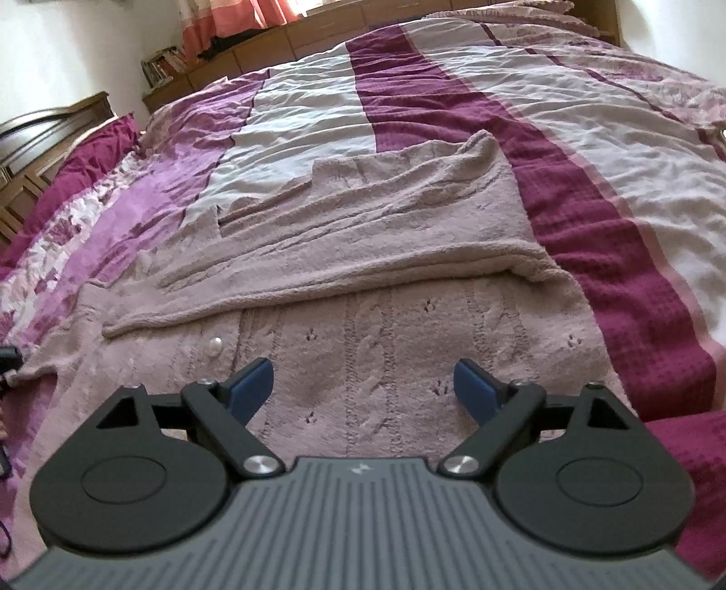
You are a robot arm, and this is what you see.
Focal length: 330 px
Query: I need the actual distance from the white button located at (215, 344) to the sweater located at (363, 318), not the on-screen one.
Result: roughly 0.103 m
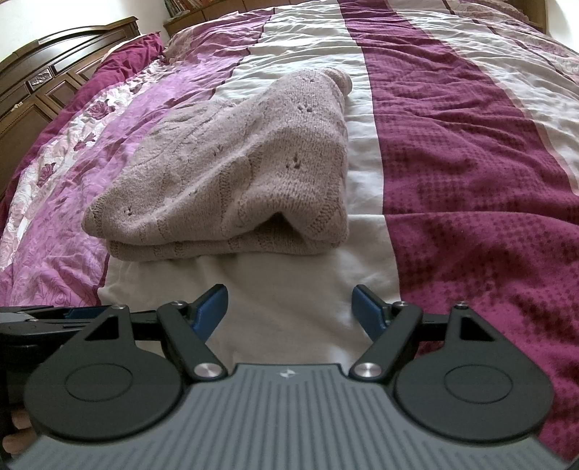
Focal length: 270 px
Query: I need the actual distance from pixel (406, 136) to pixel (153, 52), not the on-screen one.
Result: roughly 1.479 m
